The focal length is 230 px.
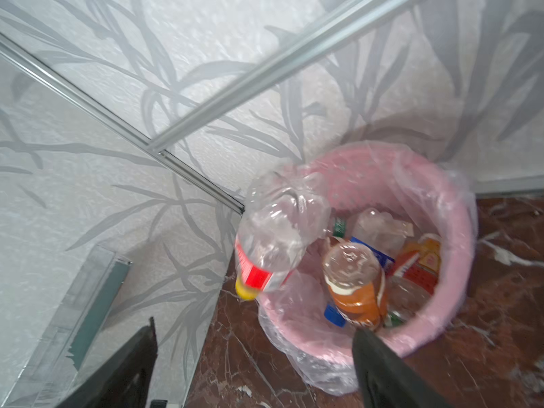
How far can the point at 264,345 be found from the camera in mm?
584

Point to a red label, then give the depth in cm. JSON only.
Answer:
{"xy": [257, 277], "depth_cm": 29.4}

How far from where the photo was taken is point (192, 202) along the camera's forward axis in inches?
31.41

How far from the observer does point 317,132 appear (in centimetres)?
48.1

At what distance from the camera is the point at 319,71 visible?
1.196 ft

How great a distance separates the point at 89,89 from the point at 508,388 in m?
0.922

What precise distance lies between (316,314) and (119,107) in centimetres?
63.0

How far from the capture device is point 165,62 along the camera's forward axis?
16.17 inches

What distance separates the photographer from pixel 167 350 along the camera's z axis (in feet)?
2.314

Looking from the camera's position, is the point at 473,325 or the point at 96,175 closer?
the point at 473,325

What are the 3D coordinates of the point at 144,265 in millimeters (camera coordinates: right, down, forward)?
(-390, 175, 667)

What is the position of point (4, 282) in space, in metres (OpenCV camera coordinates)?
(-0.574, 0.158, 0.440)

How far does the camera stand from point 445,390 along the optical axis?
0.369m

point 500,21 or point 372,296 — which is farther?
point 500,21

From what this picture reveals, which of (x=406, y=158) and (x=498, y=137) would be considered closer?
(x=406, y=158)

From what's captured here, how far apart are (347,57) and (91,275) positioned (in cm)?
70.2

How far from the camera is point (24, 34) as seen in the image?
0.415 meters

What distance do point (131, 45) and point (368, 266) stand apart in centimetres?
50.3
